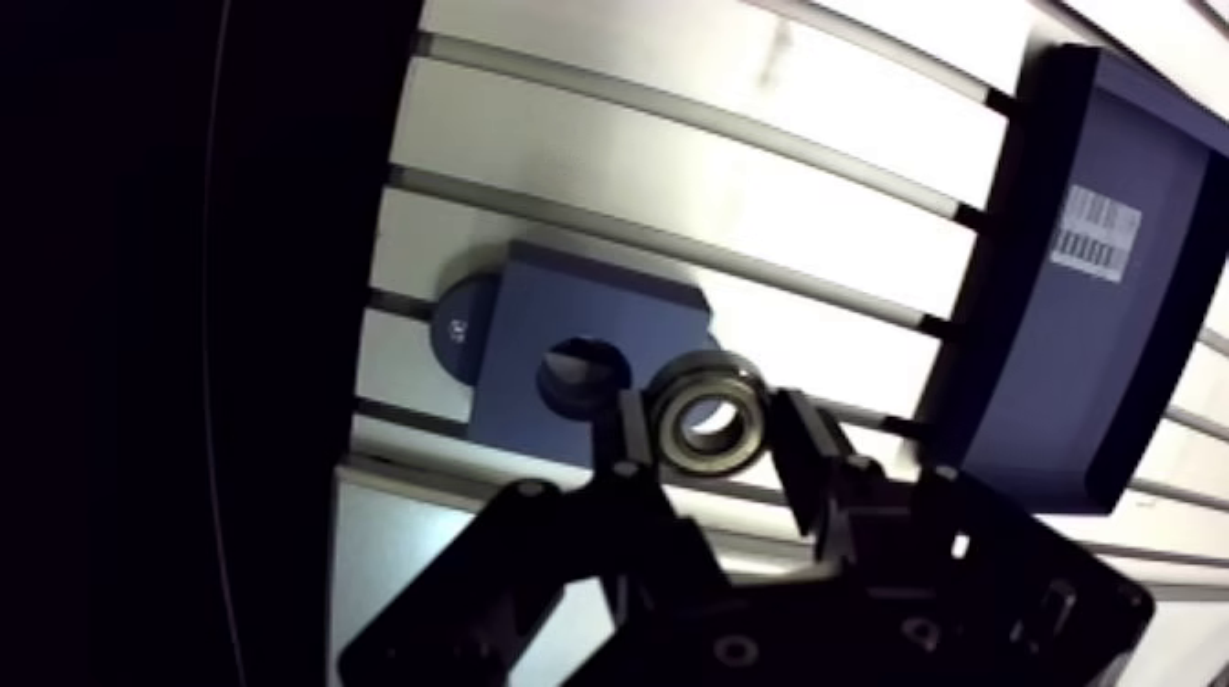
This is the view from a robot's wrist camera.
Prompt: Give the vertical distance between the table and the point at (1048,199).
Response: About 0.9 inches

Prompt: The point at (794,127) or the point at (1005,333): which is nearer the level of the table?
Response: The point at (794,127)

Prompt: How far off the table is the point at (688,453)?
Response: About 4.0 inches

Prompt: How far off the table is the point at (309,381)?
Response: About 0.0 inches

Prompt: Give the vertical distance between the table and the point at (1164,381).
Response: About 0.8 inches

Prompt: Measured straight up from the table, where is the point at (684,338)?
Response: About 0.9 inches

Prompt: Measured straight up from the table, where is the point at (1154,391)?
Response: About 0.7 inches

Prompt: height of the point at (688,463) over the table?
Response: About 4.1 inches

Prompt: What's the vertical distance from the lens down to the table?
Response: About 9.9 inches

